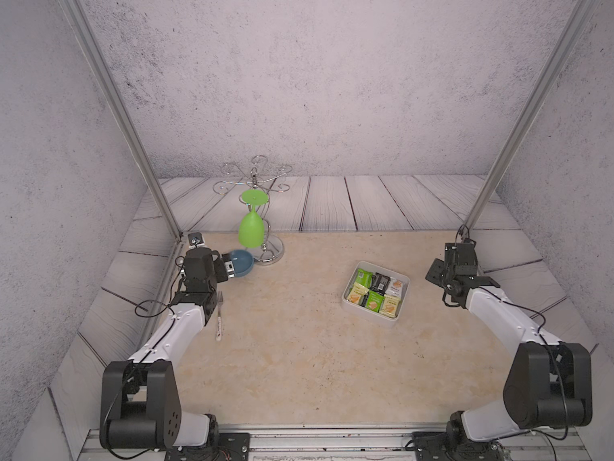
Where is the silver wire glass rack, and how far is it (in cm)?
(269, 252), 119.5 cm
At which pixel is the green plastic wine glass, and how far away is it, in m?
(251, 232), 0.916 m
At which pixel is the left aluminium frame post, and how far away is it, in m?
(144, 160), 0.999 m
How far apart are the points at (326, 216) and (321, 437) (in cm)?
76.0
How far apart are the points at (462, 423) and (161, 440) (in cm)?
59.0
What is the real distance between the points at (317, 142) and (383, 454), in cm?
90.0
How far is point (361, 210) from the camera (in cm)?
119.9
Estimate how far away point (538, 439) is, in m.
0.766
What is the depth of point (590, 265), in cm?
72.9
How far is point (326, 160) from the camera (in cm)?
104.2
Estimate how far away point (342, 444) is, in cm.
76.3
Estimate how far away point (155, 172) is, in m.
1.062
